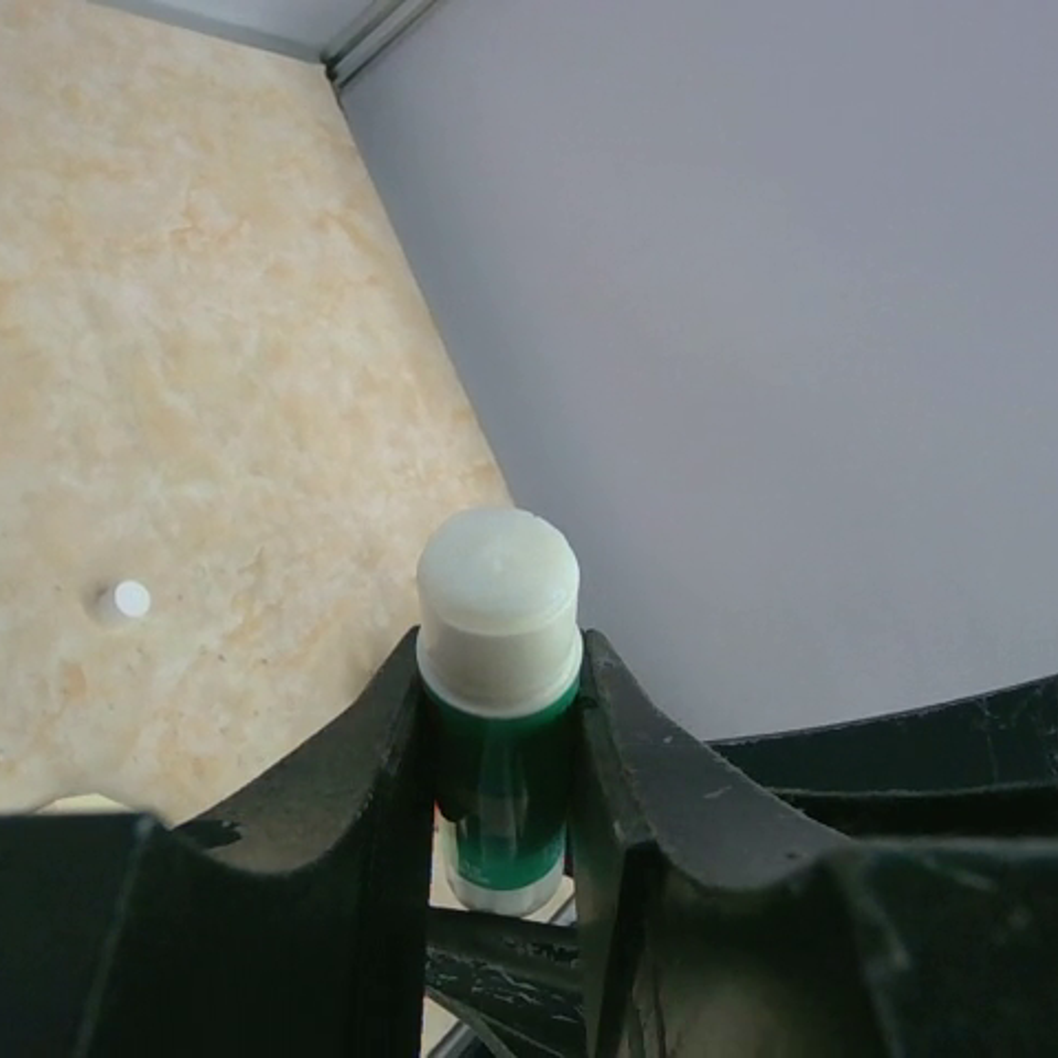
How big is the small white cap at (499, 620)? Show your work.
Physical size ≈ 2.4 cm
Edges: (499, 510), (499, 717)
Size in pixels = 717 - 510 = 207 px
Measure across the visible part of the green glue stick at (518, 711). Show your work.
Physical size ≈ 1.6 cm
Edges: (433, 711), (567, 711)
Size in pixels = 567 - 433 = 134 px
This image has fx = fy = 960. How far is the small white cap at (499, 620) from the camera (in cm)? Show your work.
Distance from the camera = focal length · physical size / size in pixels = 960 · 2.4 / 207 = 11.1 cm
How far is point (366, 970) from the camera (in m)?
0.072
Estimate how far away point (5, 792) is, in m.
0.425
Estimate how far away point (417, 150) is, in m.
0.872
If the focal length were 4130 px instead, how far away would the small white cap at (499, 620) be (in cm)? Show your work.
Distance from the camera = focal length · physical size / size in pixels = 4130 · 2.4 / 207 = 47.9 cm
